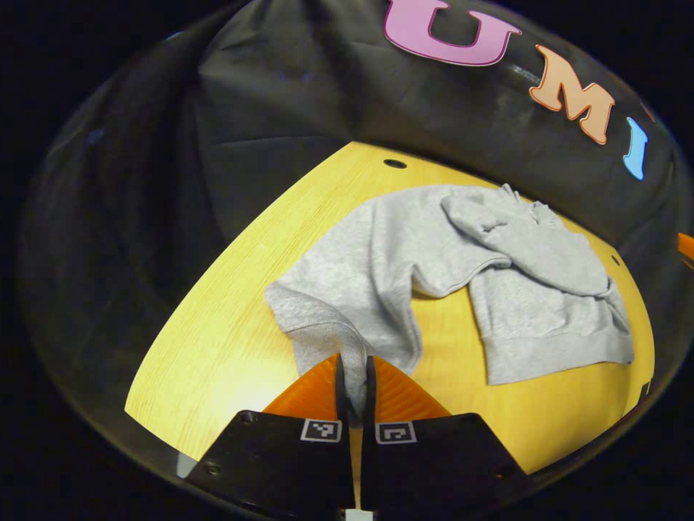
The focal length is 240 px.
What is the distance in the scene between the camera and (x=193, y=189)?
1.379 ft

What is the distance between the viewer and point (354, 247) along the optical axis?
0.747 feet

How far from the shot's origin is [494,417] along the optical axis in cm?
12.0

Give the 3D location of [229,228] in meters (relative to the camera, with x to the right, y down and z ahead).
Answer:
(-0.348, -0.109, 0.618)

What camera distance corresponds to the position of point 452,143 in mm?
492

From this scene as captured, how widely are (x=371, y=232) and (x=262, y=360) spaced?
17.2cm

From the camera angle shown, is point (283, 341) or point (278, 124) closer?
point (283, 341)

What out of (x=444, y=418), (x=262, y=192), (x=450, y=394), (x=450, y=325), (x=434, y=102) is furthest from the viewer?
(x=262, y=192)

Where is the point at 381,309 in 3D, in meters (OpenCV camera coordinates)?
(0.028, 0.045, 0.183)

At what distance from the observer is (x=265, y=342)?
0.535 ft

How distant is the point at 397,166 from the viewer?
1.572ft

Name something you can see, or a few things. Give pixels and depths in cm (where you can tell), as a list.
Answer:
- outstretched sleeve (332, 318): 14.4 cm
- folded sleeve (512, 231)

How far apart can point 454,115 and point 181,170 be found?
64.7 cm

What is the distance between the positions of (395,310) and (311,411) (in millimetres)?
110

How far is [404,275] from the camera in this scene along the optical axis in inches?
7.28

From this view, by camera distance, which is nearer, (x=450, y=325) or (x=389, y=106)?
(x=450, y=325)

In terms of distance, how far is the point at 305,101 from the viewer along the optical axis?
43.1 centimetres

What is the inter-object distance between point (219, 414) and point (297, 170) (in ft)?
1.993
